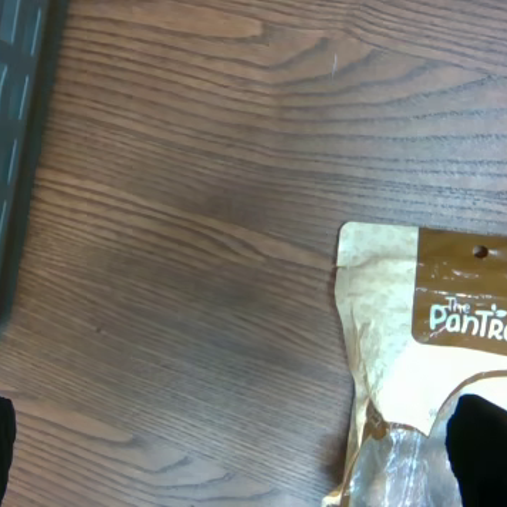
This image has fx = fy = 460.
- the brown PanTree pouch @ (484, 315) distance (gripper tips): 0.21 m.
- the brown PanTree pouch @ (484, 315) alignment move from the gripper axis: 0.14 m right and 0.07 m down.
